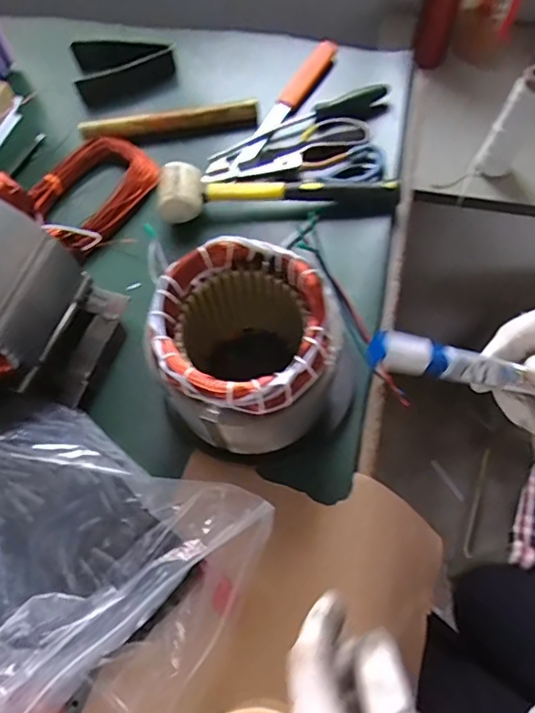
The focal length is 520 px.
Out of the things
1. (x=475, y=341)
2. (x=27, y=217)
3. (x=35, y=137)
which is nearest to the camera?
(x=27, y=217)

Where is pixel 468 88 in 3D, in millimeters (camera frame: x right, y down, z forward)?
(397, -528, 1028)

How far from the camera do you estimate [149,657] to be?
0.44 meters

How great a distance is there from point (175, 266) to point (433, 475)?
3.679 ft

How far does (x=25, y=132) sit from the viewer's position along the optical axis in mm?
687

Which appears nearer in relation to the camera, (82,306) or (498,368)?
(498,368)

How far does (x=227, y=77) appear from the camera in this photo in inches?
32.92

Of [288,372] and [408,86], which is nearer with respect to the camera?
[288,372]

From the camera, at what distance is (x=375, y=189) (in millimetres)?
620

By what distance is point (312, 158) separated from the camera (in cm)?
67.0

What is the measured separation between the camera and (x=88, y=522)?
0.46 meters

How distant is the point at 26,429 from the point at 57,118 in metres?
0.47

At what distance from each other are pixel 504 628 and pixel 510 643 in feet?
0.06

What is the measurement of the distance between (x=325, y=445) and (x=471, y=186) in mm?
575

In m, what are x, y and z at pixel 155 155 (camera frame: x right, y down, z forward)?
(-0.166, -0.300, 0.777)

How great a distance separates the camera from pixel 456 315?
1.15m

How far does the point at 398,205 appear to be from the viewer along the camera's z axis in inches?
25.10

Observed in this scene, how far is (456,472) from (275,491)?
37.13 inches

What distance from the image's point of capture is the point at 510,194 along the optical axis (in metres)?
0.89

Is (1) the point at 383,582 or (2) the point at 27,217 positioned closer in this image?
(2) the point at 27,217

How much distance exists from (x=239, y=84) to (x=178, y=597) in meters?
0.76

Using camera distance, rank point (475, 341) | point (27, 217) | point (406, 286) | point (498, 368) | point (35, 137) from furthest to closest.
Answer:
1. point (475, 341)
2. point (406, 286)
3. point (35, 137)
4. point (27, 217)
5. point (498, 368)

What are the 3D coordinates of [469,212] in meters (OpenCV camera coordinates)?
(0.347, -0.248, 0.896)
